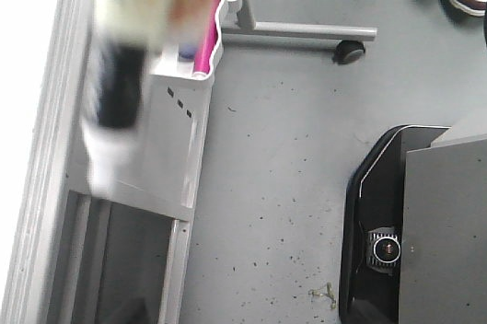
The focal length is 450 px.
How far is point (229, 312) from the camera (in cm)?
101.0
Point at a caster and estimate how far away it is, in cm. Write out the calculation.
Pixel: (350, 51)
Endpoints: (334, 52), (365, 52)
Apparent size = 365 - 334 = 31 px
Physical size ≈ 6.8 cm
Distance = focal length × physical size / apparent size = 450 × 6.8 / 31 = 98.7 cm
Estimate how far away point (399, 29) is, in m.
1.038
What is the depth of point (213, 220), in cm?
103.9
